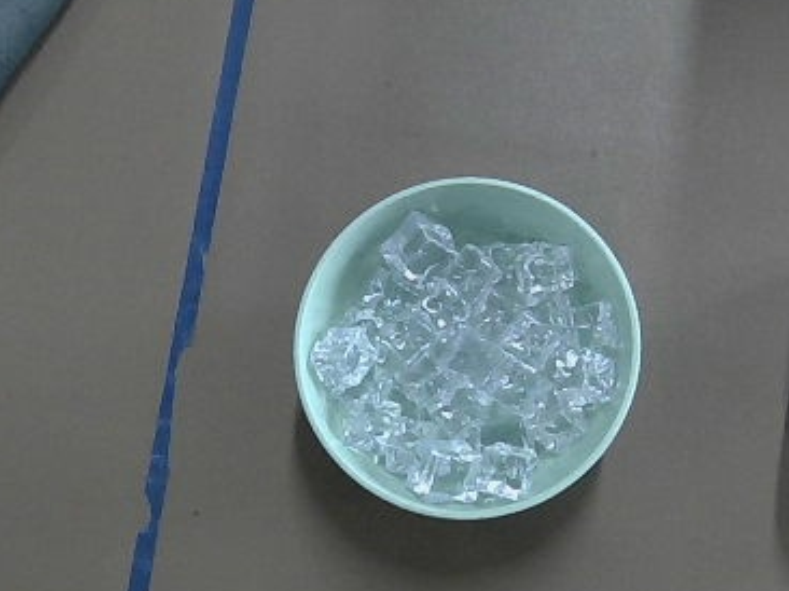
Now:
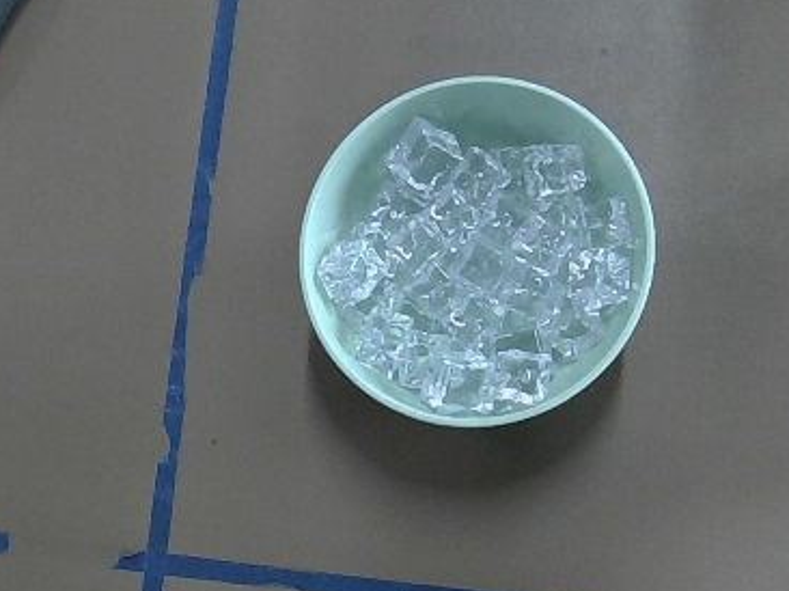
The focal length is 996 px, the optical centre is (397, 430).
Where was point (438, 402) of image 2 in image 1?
[424, 489]
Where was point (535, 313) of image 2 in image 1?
[521, 407]
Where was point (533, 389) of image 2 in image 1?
[518, 483]
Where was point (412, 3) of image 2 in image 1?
[410, 93]
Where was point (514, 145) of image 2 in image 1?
[506, 243]
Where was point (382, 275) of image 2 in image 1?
[373, 361]
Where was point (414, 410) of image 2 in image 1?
[400, 499]
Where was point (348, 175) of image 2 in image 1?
[344, 263]
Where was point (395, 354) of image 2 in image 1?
[382, 440]
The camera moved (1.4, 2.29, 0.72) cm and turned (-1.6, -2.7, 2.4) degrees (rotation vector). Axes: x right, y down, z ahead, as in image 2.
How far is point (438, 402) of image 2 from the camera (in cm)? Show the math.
Match in image 1: (424, 489)
Lens distortion: small
Without the rotation = (424, 489) rotated by (1.6, 2.7, -2.4) degrees = (473, 459)
Shift in y = 459 - 402 = 57 px
Pixels from centre = 459 - 430 = 29 px
Depth = (focal length * move down - pixels from centre * move ahead) / shift = (996 * 2.29 - 29 * 0.72) / 57 = (2280.84 - 20.88) / 57 = 2259.96 / 57 = 39.6 cm
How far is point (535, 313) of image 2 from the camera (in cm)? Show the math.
Match in image 1: (521, 407)
Lens distortion: small
Without the rotation = (521, 407) rotated by (1.6, 2.7, -2.4) degrees = (567, 373)
Shift in y = 373 - 313 = 60 px
Pixels from centre = 373 - 430 = -57 px
Depth = (focal length * move down - pixels from centre * move ahead) / shift = (996 * 2.29 - (-57) * 0.72) / 60 = (2280.84 - (-41.04)) / 60 = 2321.88 / 60 = 38.7 cm
